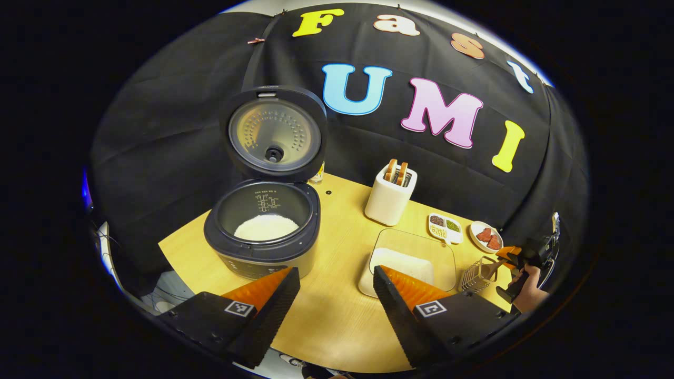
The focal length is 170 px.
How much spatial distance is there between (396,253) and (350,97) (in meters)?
0.735

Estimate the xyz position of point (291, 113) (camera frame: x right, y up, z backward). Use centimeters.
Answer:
(-8.6, 17.0, -27.9)

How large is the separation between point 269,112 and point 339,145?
0.535m

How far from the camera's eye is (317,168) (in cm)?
38.6

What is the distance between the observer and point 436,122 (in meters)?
0.585

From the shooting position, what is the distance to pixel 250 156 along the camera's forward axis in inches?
14.35

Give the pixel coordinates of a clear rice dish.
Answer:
(408, 260)

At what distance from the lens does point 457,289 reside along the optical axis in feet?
1.032

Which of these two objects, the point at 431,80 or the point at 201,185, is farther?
the point at 201,185

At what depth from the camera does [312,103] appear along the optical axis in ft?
0.809

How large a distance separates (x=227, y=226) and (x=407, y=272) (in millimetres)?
448

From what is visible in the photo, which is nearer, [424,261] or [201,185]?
[424,261]

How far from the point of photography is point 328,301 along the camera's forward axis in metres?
0.297

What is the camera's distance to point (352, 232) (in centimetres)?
51.2

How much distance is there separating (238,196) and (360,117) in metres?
0.627

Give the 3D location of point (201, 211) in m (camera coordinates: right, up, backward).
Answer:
(-0.814, -0.132, -0.769)

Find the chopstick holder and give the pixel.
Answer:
(475, 275)

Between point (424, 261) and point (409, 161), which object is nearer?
point (424, 261)

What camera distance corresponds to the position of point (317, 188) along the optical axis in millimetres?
719

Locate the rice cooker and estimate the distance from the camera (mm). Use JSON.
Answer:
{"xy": [263, 231], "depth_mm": 380}
